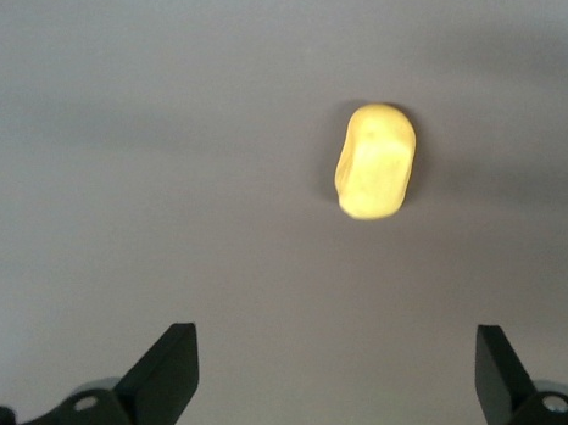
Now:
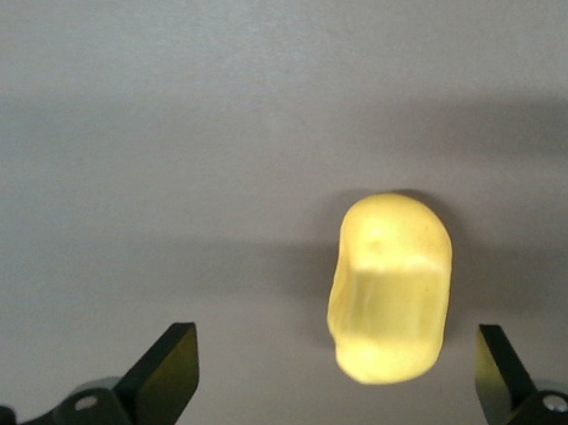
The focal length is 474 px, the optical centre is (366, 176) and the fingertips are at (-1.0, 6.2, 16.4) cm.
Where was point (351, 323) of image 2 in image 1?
[352, 183]
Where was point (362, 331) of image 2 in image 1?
[357, 186]
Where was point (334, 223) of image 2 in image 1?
[341, 122]
